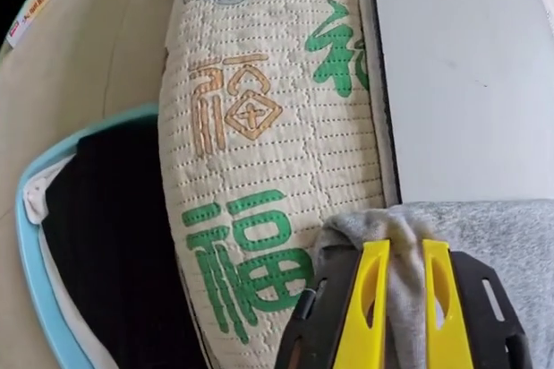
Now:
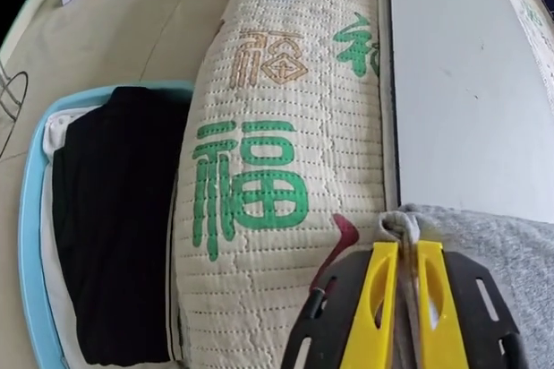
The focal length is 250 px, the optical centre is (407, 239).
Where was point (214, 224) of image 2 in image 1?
[234, 312]
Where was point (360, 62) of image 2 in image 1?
[343, 76]
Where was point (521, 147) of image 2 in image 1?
[531, 134]
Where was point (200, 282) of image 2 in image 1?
[239, 360]
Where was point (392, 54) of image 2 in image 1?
[381, 55]
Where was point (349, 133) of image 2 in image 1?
[344, 177]
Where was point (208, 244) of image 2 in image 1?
[235, 330]
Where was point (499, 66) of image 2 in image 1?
[508, 35]
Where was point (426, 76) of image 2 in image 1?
[425, 78]
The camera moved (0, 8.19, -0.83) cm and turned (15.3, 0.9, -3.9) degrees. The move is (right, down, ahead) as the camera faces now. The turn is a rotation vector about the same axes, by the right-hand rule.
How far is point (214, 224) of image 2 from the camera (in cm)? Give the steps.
In image 1: (234, 312)
Lens distortion: too large to triangulate
Estimated depth ≈ 12.4 cm
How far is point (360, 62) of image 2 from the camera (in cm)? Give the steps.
In image 1: (343, 76)
Lens distortion: too large to triangulate
Estimated depth ≈ 18.7 cm
